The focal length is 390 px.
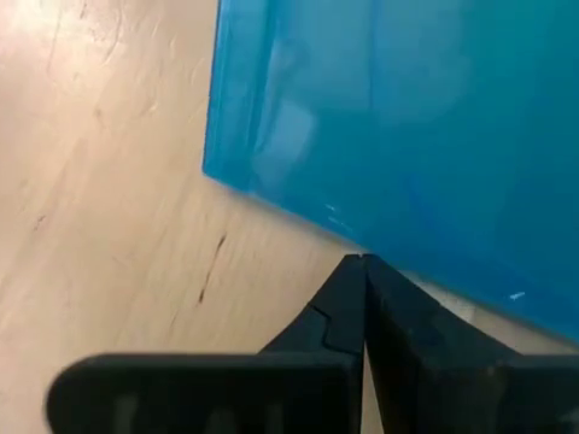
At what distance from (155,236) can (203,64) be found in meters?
0.054

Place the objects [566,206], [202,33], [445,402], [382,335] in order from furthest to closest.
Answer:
[202,33], [566,206], [382,335], [445,402]

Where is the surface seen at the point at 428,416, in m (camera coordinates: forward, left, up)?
(0.055, -0.020, -0.029)

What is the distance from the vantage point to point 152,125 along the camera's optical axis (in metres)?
0.122

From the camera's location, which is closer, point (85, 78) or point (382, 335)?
point (382, 335)

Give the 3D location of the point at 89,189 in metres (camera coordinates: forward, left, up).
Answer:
(0.124, 0.061, 0.008)

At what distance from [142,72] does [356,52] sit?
0.069 metres

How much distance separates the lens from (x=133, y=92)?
0.420 ft

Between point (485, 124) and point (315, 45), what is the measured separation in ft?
0.177

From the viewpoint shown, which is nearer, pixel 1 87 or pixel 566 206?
pixel 566 206

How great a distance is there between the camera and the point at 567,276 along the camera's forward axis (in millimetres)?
99

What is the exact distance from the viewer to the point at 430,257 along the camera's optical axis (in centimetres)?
10.7

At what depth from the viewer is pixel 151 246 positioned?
0.115 meters

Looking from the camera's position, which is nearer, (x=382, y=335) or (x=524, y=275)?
(x=382, y=335)

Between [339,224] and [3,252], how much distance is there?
10.3 centimetres

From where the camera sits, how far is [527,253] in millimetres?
102

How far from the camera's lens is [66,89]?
134 millimetres

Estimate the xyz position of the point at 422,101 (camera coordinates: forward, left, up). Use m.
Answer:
(0.108, -0.038, 0.033)

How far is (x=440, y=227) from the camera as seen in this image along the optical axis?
107 millimetres

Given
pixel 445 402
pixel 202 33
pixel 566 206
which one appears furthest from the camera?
pixel 202 33

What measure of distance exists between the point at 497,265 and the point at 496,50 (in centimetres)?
6.0

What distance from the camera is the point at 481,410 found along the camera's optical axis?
0.130 feet

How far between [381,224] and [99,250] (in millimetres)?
83
